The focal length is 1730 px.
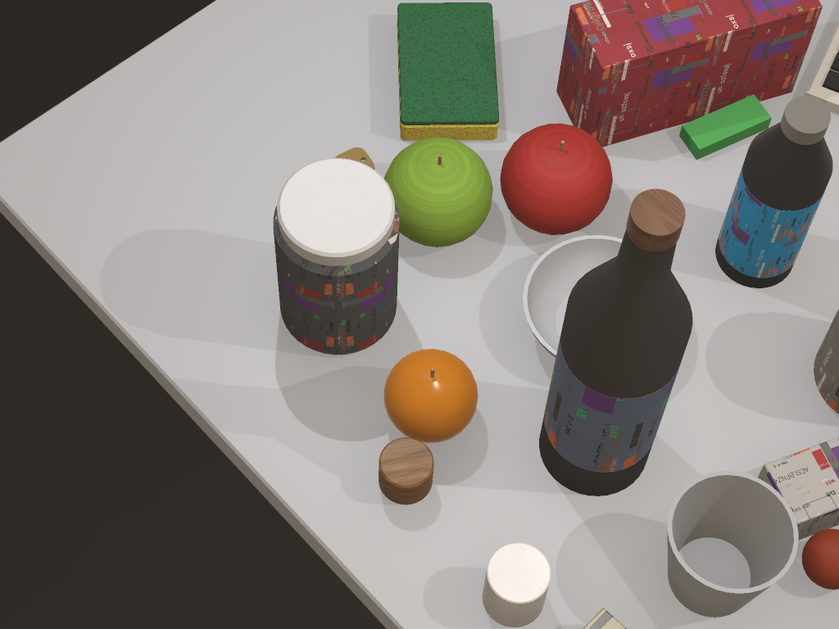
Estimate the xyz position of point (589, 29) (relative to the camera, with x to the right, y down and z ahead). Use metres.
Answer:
(0.122, -0.205, 1.246)

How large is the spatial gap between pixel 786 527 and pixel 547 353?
22.4 cm

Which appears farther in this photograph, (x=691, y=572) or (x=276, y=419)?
(x=276, y=419)

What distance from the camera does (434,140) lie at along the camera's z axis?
4.073 ft

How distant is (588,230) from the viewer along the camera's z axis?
1.29 metres

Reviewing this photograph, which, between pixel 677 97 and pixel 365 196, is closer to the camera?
pixel 365 196

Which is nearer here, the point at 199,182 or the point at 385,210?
the point at 385,210

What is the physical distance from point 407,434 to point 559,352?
147 millimetres

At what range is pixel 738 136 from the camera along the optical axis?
4.339 feet

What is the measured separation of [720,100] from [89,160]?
0.48 m

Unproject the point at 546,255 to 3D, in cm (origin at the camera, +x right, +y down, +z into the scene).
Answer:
(9.1, -4.2, 123.4)

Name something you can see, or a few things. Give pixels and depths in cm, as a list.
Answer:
- sponge (446,71): 132.1 cm
- cylinder (516,585): 110.0 cm

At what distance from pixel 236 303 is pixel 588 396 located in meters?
0.30

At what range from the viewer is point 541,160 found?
1228 millimetres

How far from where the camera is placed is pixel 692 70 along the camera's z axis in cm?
127.4

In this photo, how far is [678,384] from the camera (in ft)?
4.02

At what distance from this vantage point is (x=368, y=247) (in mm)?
1117

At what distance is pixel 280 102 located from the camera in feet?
4.38
